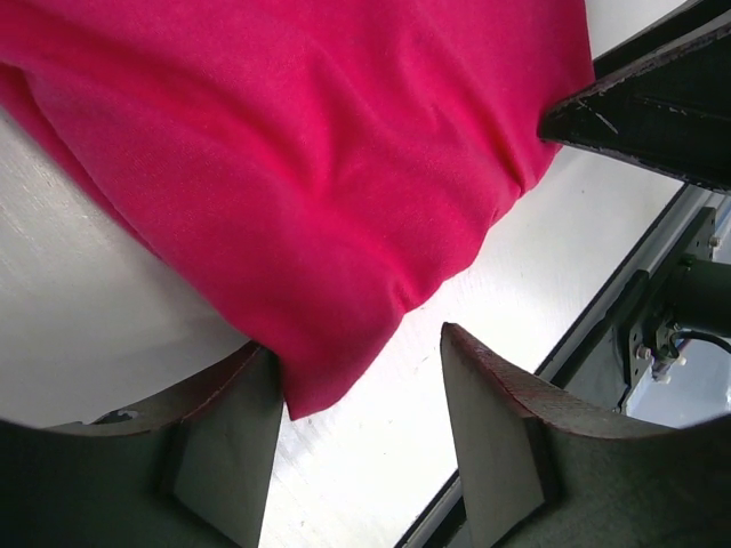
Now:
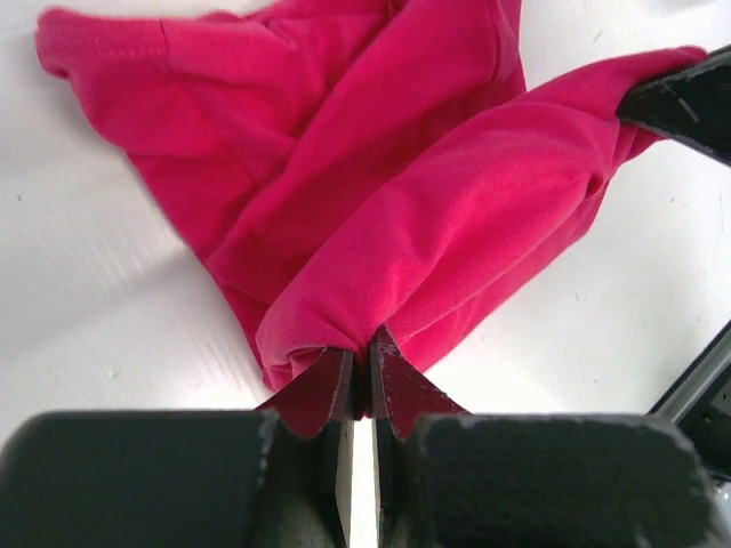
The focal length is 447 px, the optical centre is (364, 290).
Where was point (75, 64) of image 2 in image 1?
out of view
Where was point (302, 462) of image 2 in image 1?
on the gripper
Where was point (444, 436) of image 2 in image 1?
on the gripper
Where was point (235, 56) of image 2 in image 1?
out of view
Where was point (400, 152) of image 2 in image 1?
out of view
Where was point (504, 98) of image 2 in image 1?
out of view
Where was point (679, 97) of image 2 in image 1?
moved
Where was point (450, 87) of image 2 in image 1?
out of view
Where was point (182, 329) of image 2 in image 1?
out of view
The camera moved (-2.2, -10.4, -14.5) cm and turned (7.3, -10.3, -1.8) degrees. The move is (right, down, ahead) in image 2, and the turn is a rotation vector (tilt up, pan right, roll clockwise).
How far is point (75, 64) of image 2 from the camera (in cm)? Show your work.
Same point in image 1: out of view, so can't triangulate
Estimated depth ≈ 15.7 cm
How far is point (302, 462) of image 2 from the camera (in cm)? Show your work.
Same point in image 1: it moves with the camera, so can't triangulate
Estimated depth ≈ 4.5 cm
